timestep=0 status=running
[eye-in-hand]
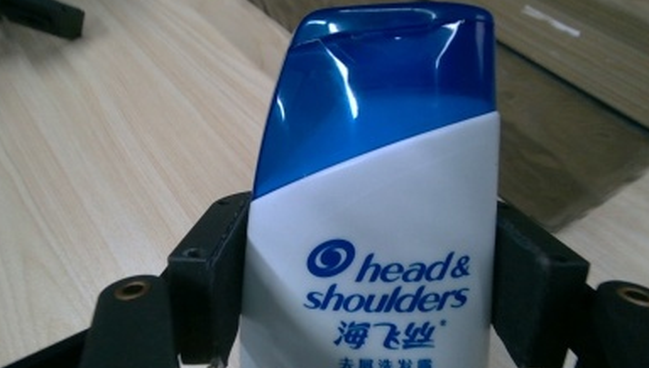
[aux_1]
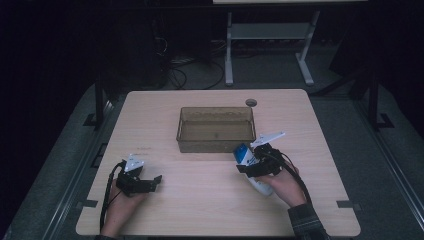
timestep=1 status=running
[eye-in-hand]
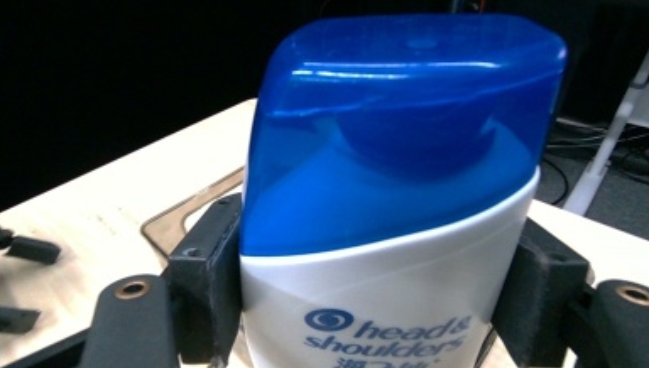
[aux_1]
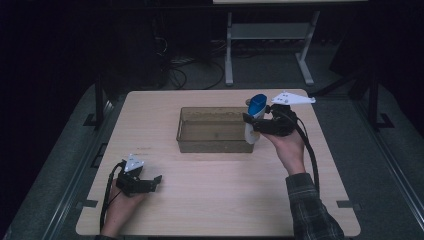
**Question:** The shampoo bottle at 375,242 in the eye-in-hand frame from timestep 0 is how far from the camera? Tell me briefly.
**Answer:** About 2.9 inches from the camera.

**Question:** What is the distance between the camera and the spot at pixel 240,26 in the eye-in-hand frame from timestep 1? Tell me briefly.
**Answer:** 40.2 inches.

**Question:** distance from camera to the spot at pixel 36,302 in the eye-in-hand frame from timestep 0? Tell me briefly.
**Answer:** About 7.0 inches from the camera.

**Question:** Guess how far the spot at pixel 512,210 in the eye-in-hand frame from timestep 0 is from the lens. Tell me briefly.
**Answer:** Somewhere near 3.4 inches.

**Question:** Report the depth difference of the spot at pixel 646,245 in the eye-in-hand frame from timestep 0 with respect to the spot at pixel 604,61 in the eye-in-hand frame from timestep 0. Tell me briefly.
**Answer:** Just about -1.9 inches.

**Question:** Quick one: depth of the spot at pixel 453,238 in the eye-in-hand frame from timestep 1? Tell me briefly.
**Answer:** Looks like 2.4 inches.

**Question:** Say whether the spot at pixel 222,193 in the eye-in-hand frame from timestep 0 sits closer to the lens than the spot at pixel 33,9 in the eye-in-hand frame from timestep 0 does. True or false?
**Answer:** True.

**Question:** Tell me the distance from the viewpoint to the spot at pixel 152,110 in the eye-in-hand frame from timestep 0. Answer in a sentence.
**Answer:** Its depth is about 9.0 inches.

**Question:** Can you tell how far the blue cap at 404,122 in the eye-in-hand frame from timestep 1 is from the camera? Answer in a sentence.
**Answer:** It's 2.0 inches away.

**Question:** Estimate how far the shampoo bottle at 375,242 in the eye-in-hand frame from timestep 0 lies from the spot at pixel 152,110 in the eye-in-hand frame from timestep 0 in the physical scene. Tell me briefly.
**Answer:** Close to 7.9 inches.

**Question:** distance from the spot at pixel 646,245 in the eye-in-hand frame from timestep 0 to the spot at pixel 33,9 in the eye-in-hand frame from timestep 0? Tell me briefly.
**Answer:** approx 14.4 inches

